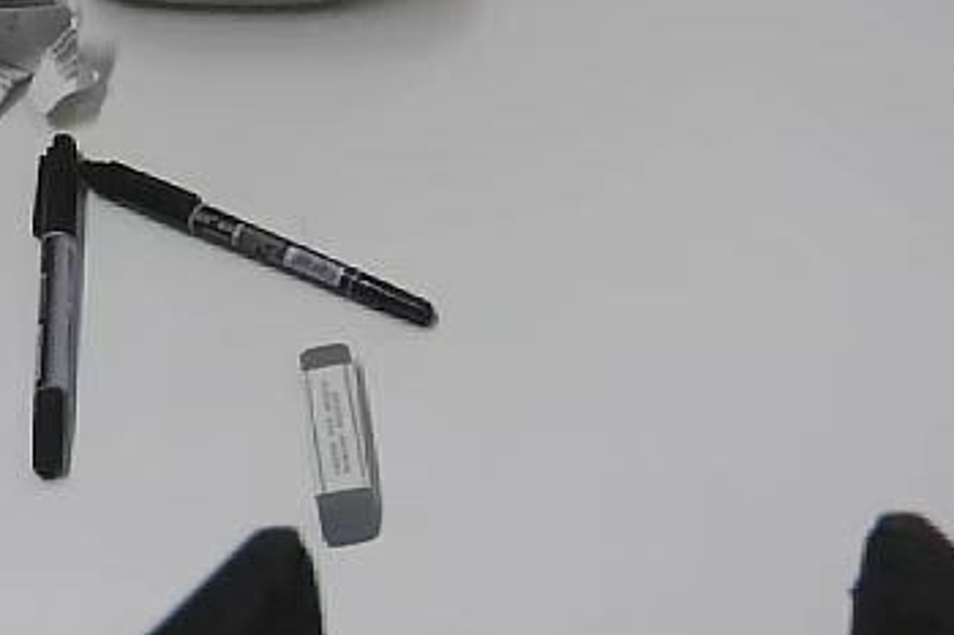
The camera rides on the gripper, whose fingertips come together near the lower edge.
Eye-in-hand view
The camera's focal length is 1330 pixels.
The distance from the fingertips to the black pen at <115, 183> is 15.3 inches.
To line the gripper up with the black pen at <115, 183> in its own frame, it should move 6.2 inches left and 2.7 inches down.
